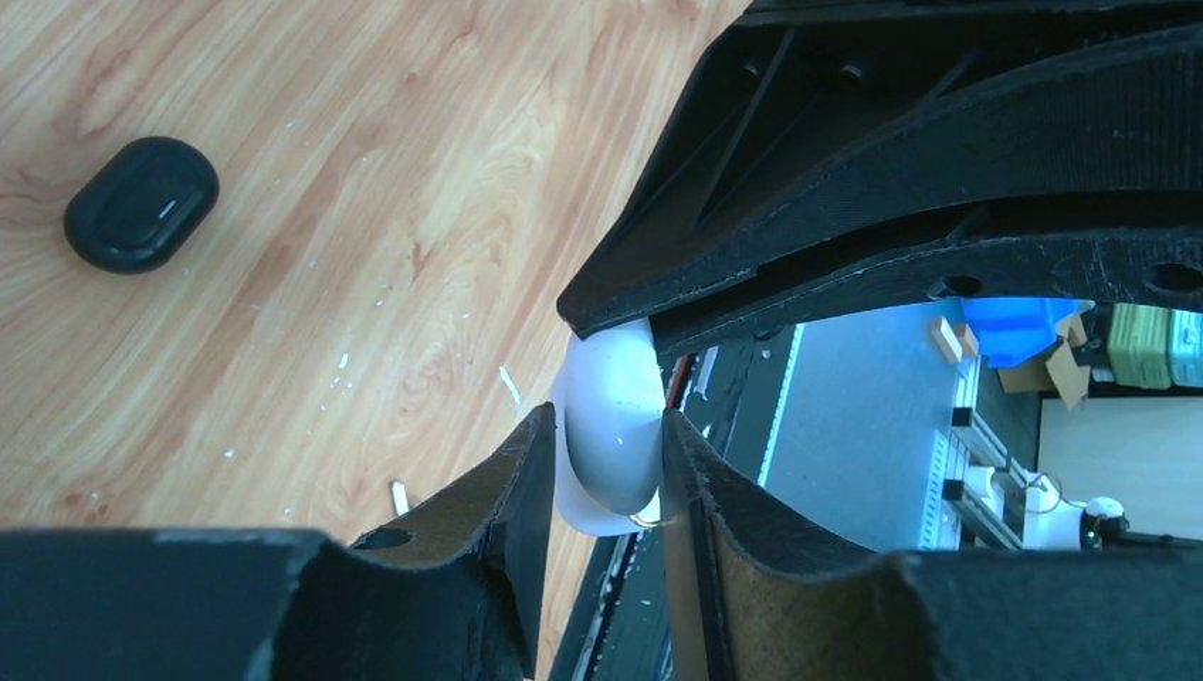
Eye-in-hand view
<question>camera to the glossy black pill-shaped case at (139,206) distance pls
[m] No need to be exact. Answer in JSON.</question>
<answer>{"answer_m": 0.26}</answer>
